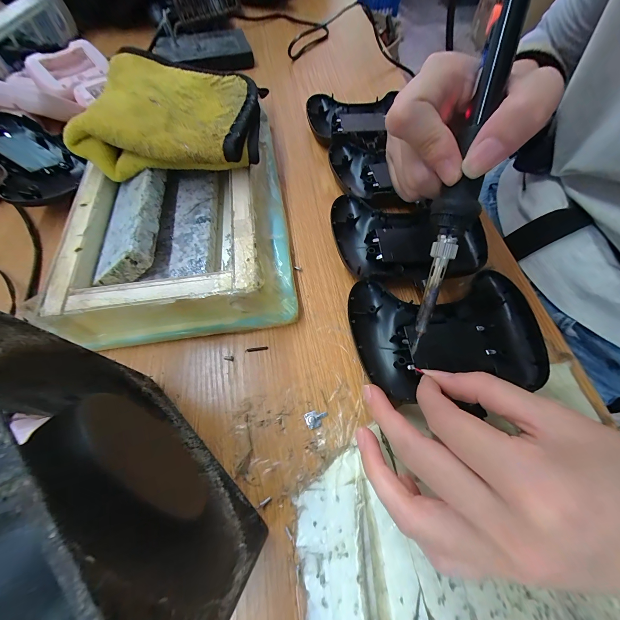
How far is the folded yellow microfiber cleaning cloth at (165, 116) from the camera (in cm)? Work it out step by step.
Endpoints: (62, 131), (259, 130)
Physical span ≈ 17.4 cm
Span in pixels = √((259 − 62)² + (131 − 130)²) = 197 px
Focal length ≈ 270 px
Distance from the camera = focal length × physical span ÷ span in pixels = 270 × 17.4 ÷ 197 = 23.8 cm
